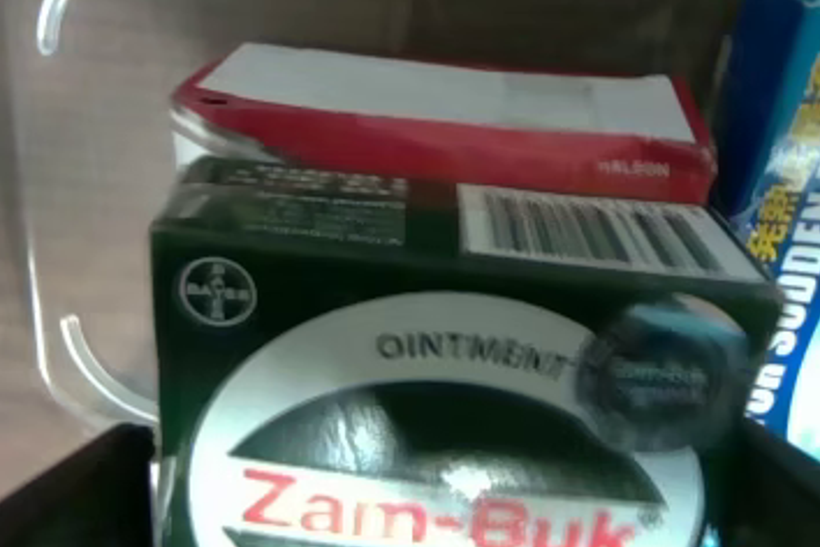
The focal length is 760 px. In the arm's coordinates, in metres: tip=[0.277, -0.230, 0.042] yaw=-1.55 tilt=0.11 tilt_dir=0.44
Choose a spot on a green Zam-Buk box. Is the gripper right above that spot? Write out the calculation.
Green Zam-Buk box: pixel (455, 351)
Spot straight below the gripper: (410, 460)
Offset right in the picture ~ 0.005 m
Offset up in the picture ~ 0.025 m
Picture right, in the arm's axes = (cos(yaw), sin(yaw)) = (cos(-1.55), sin(-1.55)) = (0.021, -1.000)
Picture up, in the arm's axes = (-sin(yaw), cos(yaw)) = (1.000, 0.021)
Move = offset right * picture right + offset up * picture up = 0.005 * (0.021, -1.000) + 0.025 * (1.000, 0.021) = (0.025, -0.004) m
Target = tip + move = (0.277, -0.230) + (0.025, -0.004) = (0.302, -0.234) m
Distance to move = sqrt(0.025**2 + (-0.004)**2) = 0.025 m
Lined up (within 0.02 m)? 0.025 >= 0.02, so no
